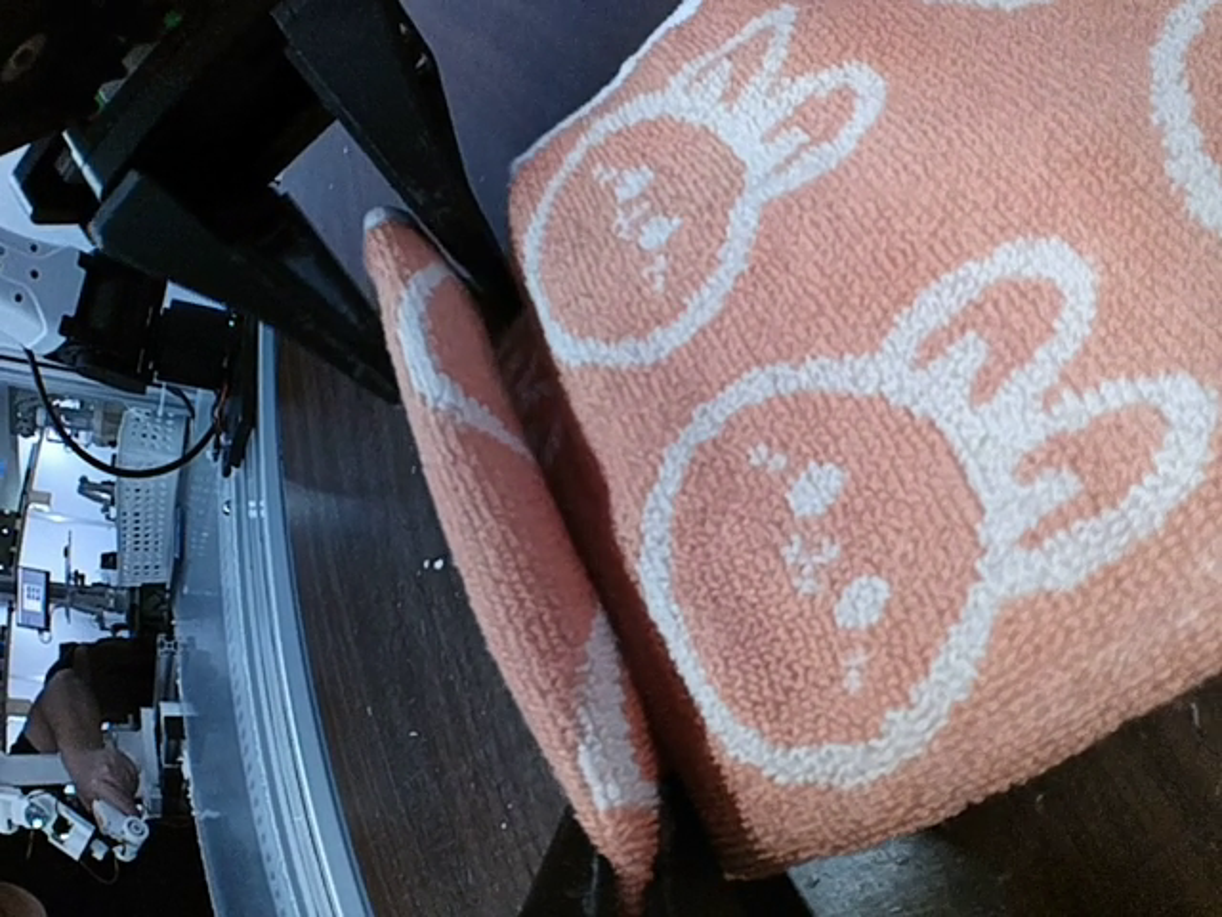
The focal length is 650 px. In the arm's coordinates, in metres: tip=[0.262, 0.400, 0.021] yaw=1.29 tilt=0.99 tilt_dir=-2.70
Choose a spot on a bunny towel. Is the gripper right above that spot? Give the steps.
Bunny towel: pixel (829, 476)
Where the gripper would land: (631, 801)
Gap right in the image ≈ 0.040 m
Gap up in the image ≈ 0.044 m
Image right, in the arm's axes = (cos(yaw), sin(yaw)) = (cos(1.29), sin(1.29)) = (0.277, 0.961)
Image up, in the arm's axes = (-sin(yaw), cos(yaw)) = (-0.961, 0.277)
Move = gap right × image right + gap up × image up = 0.040 × (0.277, 0.961) + 0.044 × (-0.961, 0.277) = (-0.031, 0.051) m
Goal = tip + move = (0.262, 0.400) + (-0.031, 0.051) = (0.231, 0.451) m
Distance to move = √((-0.031)² + 0.051²) = 0.060 m
Lined up (within 0.02 m)? 0.060 ≥ 0.02, so no
